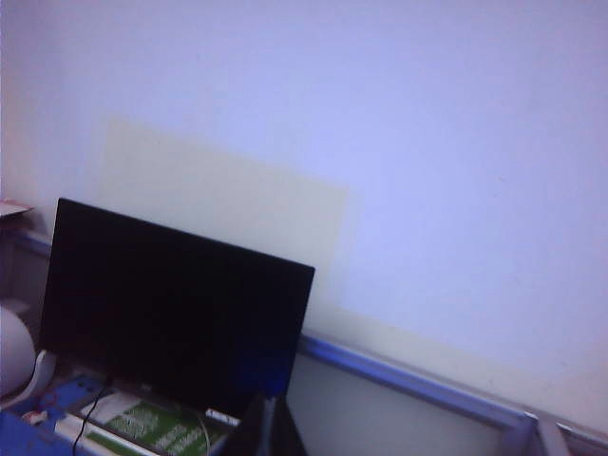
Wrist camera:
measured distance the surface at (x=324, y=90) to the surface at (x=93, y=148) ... 0.538 m.
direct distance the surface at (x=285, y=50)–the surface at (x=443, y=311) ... 0.562 m.
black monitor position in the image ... (x=172, y=313)
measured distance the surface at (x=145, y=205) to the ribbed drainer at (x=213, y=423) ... Can't see any ribbed drainer.
